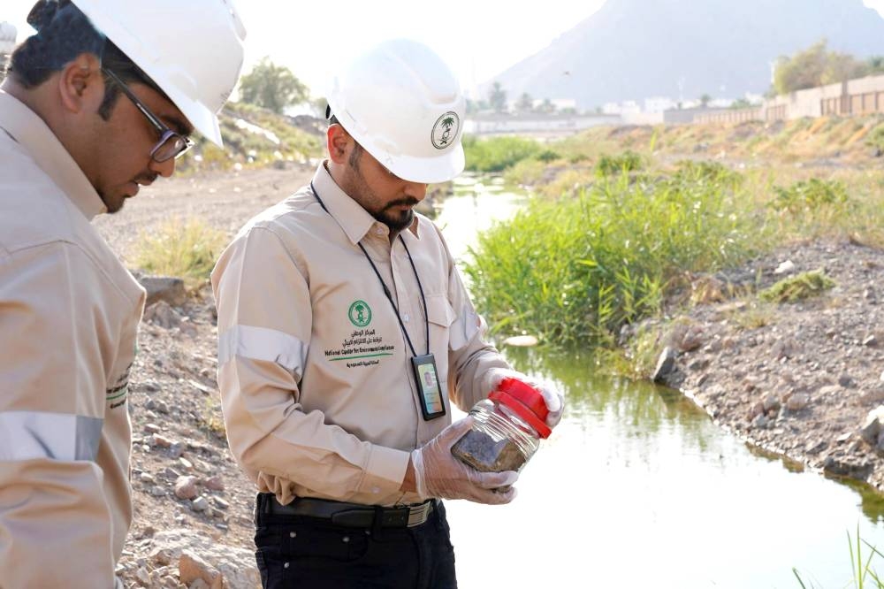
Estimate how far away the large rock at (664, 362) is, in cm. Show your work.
Edge pixels: (672, 347), (658, 383)
Real size: about 31.4 cm
Size in pixels = sqrt((672 - 658)^2 + (383 - 347)^2) = 39 px
Focal length: about 1070 px
Distance from the camera = focal length * real size / size in pixels = 1070 * 31.4 / 39 = 861.5 cm
